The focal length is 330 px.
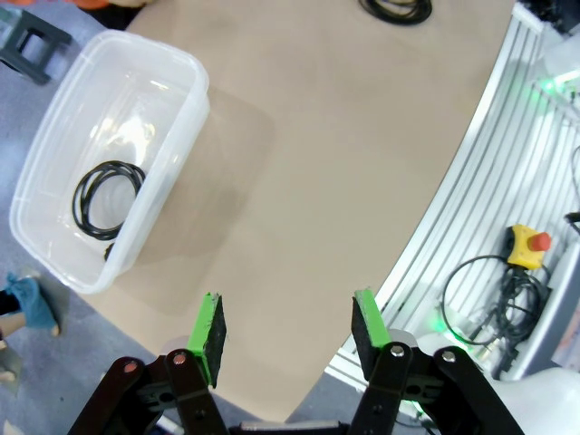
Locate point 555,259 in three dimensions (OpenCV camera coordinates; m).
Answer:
(0.631, 0.085, 0.595)

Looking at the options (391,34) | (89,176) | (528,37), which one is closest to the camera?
(89,176)

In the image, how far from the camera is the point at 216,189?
469 mm

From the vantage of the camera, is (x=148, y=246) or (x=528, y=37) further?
(x=528, y=37)

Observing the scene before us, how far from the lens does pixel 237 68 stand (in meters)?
0.47

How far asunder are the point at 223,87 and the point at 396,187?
0.988ft

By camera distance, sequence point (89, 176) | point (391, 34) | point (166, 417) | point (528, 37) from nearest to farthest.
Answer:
point (89, 176), point (391, 34), point (528, 37), point (166, 417)

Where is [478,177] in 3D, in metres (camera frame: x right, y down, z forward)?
(0.394, -0.097, 0.601)

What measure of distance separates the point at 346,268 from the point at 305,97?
0.26 meters

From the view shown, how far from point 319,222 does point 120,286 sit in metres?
0.33

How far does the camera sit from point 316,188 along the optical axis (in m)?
0.47

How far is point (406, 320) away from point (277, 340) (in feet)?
0.94

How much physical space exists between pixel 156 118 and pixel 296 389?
47.2cm

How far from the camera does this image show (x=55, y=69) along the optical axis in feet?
4.61

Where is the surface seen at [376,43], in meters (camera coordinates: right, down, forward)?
(0.141, -0.291, 0.462)

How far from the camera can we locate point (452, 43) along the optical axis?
18.05 inches

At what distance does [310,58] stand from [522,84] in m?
0.55

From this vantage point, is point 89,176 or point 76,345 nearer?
point 89,176

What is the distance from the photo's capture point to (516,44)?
59.4 cm

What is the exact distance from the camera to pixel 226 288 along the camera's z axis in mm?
468

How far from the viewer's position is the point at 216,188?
46.9cm

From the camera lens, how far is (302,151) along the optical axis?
46.6cm

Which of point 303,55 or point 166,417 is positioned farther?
point 166,417
